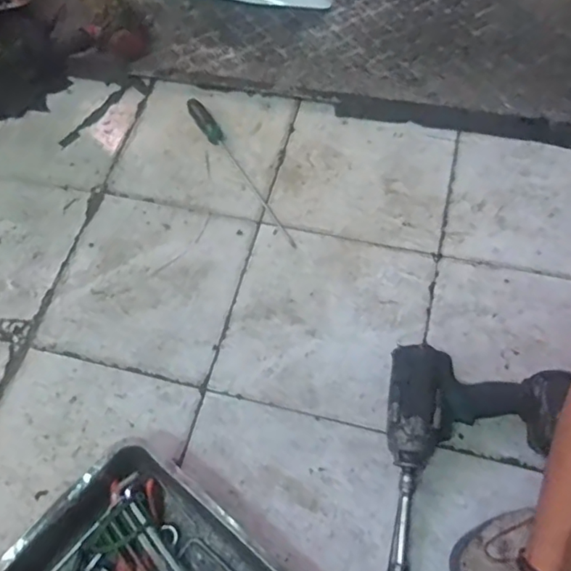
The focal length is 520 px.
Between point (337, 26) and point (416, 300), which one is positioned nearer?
point (416, 300)

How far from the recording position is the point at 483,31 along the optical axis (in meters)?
1.071

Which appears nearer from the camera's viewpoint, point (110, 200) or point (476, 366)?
point (476, 366)

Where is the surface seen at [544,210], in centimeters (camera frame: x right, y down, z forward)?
(43.4, -12.5, 86.9)

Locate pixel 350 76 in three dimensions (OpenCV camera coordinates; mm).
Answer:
(127, -406, 1022)

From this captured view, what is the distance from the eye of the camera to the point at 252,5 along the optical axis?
3.856ft

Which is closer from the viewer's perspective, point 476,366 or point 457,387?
point 457,387

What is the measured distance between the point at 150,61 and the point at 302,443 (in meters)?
0.812

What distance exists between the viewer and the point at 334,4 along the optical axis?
1.143 meters

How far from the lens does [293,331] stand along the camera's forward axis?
79.4 cm

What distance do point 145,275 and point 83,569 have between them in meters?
0.433

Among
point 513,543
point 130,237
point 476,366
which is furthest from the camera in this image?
point 130,237

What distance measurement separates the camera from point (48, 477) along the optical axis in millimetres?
724

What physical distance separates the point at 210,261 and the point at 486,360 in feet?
1.508

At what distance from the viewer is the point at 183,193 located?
938 millimetres

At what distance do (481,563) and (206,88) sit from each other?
0.922 meters

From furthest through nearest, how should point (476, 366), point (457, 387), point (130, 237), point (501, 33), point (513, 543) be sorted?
1. point (501, 33)
2. point (130, 237)
3. point (476, 366)
4. point (457, 387)
5. point (513, 543)

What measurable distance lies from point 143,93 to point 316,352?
0.653 m

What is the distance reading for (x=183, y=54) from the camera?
107.4 cm

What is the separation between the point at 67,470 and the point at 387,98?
831mm

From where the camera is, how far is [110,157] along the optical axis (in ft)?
3.247

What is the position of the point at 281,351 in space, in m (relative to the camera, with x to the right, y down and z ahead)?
(-0.007, 0.100, 0.779)

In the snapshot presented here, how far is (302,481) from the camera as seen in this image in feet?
2.281
